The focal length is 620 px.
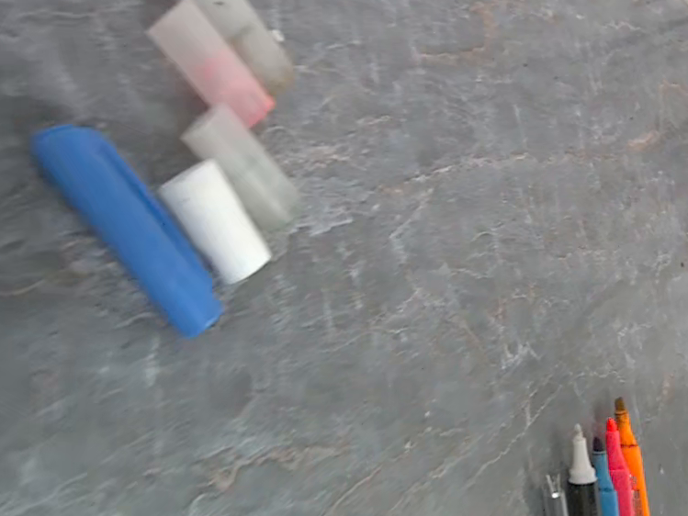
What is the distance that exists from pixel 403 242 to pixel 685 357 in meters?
0.329

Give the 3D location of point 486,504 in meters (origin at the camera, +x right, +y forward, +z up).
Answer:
(0.062, 0.255, -0.098)

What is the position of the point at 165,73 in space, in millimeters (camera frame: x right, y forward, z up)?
(-48, 181, 48)

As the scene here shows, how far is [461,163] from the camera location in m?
0.274

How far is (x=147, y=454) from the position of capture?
16.3 cm

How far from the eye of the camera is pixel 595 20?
405 mm

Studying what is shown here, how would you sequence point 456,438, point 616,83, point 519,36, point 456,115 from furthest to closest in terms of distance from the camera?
point 616,83 > point 519,36 > point 456,115 > point 456,438

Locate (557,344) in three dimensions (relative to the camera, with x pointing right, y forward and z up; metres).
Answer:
(0.114, 0.313, -0.043)

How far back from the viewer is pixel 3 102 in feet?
0.501

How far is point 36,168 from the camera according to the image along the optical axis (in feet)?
0.509

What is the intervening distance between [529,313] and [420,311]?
85mm

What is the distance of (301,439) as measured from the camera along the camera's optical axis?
0.196 metres

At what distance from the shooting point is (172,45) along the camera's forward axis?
0.177 meters

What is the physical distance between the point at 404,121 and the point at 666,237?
1.007ft

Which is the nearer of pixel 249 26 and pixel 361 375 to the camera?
pixel 249 26

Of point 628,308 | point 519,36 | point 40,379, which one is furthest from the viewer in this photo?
point 628,308

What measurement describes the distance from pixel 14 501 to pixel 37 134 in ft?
0.255

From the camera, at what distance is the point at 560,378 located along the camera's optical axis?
31.0 cm

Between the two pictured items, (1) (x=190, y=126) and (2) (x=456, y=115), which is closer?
(1) (x=190, y=126)

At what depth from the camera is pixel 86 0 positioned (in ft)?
0.554

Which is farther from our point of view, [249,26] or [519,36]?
[519,36]

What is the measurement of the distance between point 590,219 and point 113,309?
0.289m

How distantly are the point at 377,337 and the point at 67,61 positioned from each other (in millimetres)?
124
